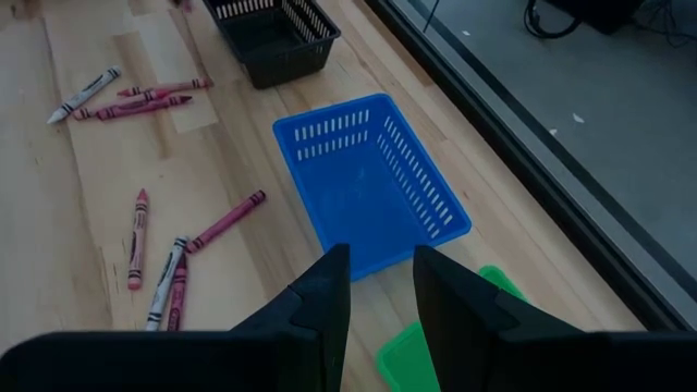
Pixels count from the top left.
Which appears later when sweeping across the photo from right to left, the red crayon at pixel 114,112 or the magenta crayon at pixel 257,197?

the red crayon

If the gripper must move toward the pink crayon at pixel 197,83, should it shift left or right in this view?

left

Is a small rightward camera yaw a good way to centre the red crayon at pixel 114,112?

no

